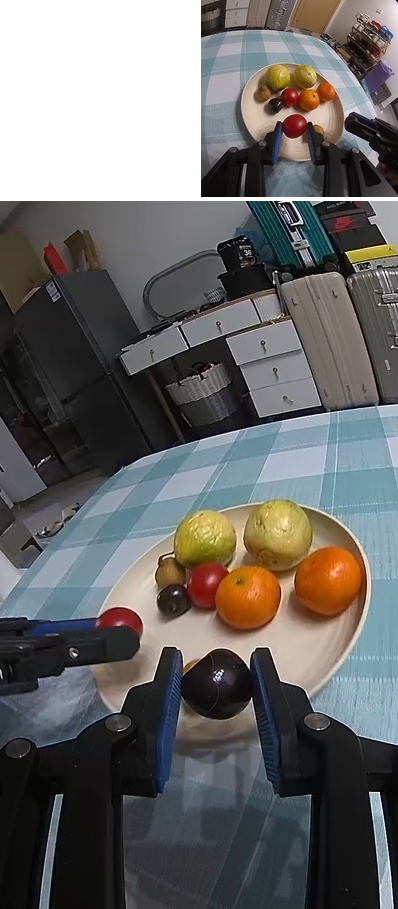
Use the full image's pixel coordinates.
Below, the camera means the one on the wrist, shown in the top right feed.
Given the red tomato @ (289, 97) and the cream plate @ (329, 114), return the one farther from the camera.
the cream plate
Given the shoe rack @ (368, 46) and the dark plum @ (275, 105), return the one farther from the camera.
the shoe rack
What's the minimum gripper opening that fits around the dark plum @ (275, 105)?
2.4 cm
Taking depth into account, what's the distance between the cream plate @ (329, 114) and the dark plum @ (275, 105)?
12.0 cm
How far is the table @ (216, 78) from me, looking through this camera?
16.6 cm
